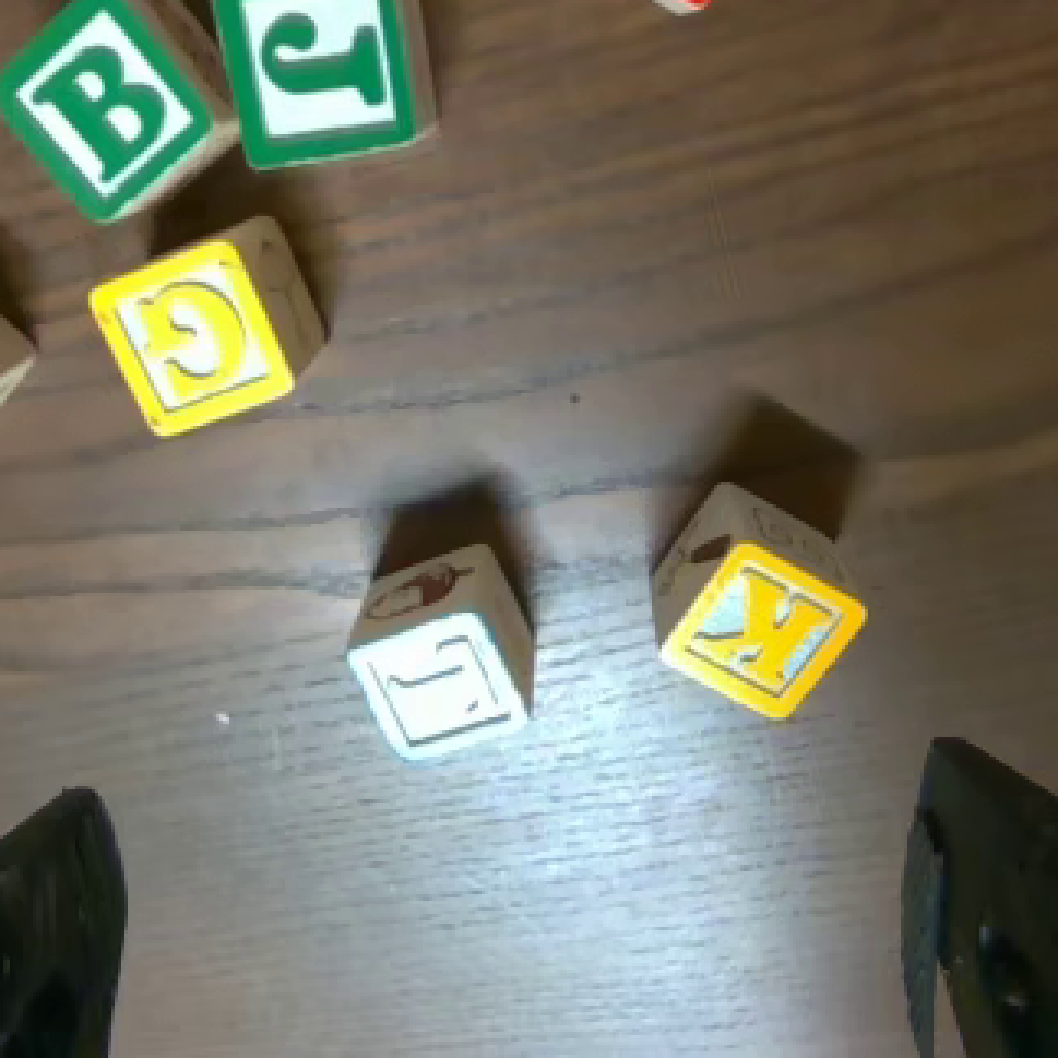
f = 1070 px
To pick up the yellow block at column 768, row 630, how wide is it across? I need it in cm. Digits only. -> 3.0
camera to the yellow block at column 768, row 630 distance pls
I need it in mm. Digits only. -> 205
